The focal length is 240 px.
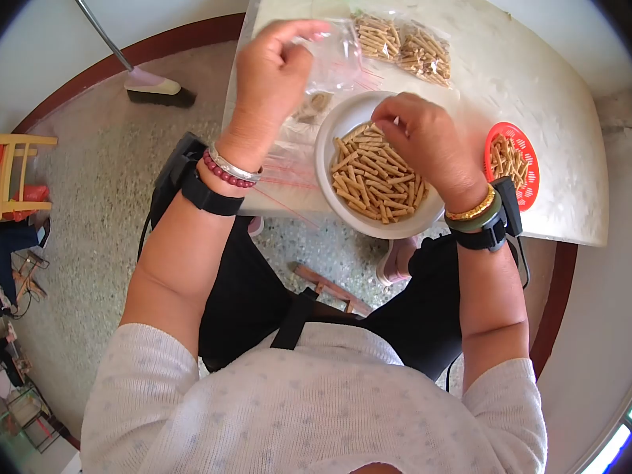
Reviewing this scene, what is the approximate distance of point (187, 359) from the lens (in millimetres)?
182

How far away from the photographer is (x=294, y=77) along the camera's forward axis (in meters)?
0.164

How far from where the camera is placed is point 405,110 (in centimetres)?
20.4

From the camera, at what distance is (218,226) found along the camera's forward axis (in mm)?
229

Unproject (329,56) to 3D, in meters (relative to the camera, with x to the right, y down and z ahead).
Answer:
(0.016, -0.194, 0.208)

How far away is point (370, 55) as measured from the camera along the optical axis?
0.318 metres

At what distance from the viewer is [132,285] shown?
0.211 meters

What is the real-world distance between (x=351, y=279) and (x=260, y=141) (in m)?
0.694

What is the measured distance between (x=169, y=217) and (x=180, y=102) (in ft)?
2.538

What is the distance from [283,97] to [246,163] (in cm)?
6.6

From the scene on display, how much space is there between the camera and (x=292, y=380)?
20.1 cm

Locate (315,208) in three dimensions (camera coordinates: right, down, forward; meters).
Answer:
(0.000, -0.043, 0.361)

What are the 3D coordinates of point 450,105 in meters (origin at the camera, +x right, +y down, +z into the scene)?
(0.246, -0.241, 0.346)

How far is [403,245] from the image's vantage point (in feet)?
2.363

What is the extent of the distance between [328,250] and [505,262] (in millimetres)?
626

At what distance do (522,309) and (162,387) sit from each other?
1.268ft

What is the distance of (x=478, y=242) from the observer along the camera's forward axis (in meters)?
0.213

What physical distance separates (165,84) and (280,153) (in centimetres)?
67.1
